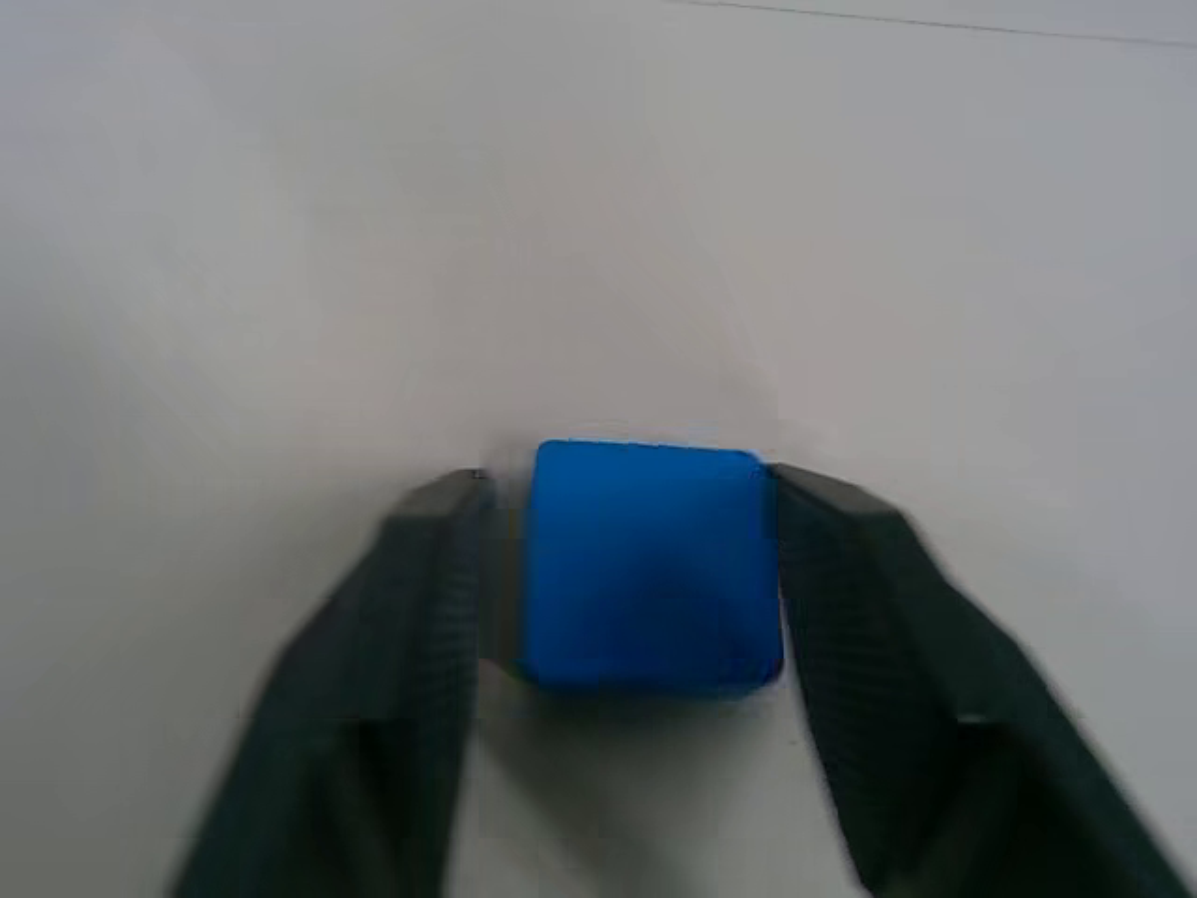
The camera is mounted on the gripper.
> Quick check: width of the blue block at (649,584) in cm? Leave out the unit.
3.1
